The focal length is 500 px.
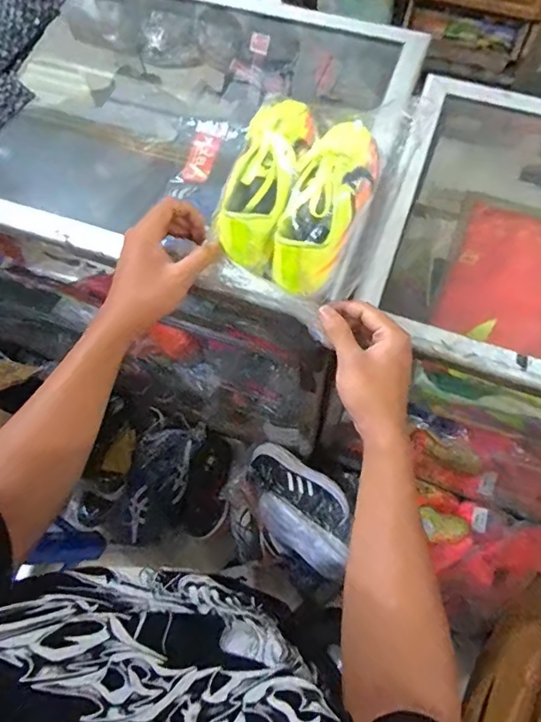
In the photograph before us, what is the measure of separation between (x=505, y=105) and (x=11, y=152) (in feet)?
2.10

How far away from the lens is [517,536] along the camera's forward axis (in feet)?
3.97

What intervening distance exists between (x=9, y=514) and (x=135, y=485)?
2.996 ft

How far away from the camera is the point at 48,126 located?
679 mm

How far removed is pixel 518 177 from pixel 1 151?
1.75m

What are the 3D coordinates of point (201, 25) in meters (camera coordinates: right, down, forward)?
(-0.265, -1.295, 1.940)

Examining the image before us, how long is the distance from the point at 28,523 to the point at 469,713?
811 millimetres

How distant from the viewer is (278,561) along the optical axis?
4.098 feet

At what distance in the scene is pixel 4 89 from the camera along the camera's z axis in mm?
653

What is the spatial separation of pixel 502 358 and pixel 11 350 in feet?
4.01

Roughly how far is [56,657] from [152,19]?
2.32m

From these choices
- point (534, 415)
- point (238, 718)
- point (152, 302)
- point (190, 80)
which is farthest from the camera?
point (190, 80)

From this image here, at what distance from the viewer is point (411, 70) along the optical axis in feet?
2.08

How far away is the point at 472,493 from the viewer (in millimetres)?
1272

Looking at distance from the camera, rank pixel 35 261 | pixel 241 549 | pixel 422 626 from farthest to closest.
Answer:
pixel 241 549
pixel 35 261
pixel 422 626

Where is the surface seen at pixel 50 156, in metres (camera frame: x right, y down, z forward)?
(-0.302, -0.281, 0.691)

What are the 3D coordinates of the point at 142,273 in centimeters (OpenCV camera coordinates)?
(-12.6, -8.6, 49.6)

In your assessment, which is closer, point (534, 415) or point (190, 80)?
point (534, 415)

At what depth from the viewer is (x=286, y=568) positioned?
1.24 m

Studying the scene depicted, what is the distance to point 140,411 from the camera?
4.401 ft

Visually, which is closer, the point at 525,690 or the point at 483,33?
the point at 525,690

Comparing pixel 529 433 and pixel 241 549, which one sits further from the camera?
pixel 241 549

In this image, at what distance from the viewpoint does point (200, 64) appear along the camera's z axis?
2.08 m
